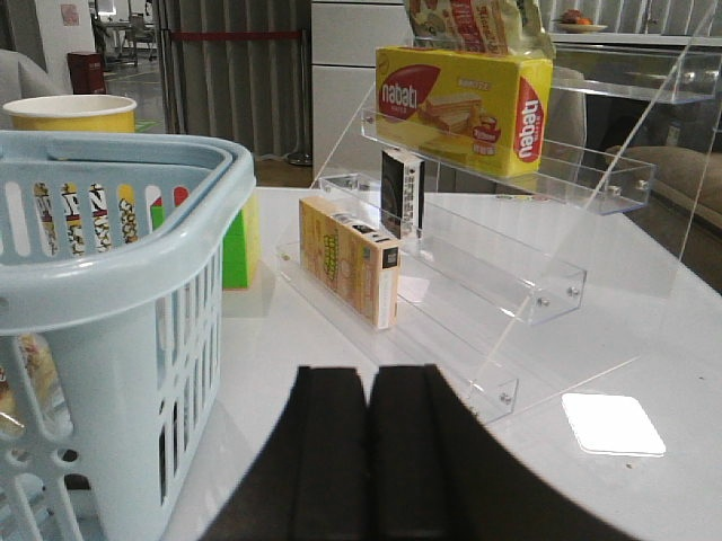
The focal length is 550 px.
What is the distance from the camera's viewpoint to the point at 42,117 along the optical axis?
502 millimetres

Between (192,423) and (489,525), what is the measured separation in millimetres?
293

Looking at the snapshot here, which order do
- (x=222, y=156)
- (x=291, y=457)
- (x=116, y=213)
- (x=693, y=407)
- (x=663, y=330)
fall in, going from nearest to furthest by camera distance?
(x=291, y=457) → (x=222, y=156) → (x=116, y=213) → (x=693, y=407) → (x=663, y=330)

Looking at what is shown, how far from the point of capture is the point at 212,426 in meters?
0.387

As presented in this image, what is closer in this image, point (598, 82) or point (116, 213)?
point (116, 213)

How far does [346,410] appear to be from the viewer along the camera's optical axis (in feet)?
0.315

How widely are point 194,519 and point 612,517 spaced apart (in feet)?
0.789

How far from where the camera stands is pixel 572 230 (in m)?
0.382

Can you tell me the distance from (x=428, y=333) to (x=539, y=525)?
44.1 cm

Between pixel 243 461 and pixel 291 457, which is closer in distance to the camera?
pixel 291 457

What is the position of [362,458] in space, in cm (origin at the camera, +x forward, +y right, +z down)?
(8.5, 0.1, 3.1)

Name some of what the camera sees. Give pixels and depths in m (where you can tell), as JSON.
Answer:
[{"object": "Nabati box", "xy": [463, 103], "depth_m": 0.474}, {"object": "yellow box", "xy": [344, 258], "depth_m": 0.518}, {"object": "acrylic shelf", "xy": [508, 271]}]

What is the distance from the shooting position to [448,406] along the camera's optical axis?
96 millimetres

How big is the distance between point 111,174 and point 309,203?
221 mm

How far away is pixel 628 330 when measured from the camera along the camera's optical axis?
52.0cm

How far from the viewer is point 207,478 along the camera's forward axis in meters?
0.346

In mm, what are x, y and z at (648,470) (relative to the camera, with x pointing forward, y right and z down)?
(360, 187, 137)

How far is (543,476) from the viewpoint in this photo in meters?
0.354
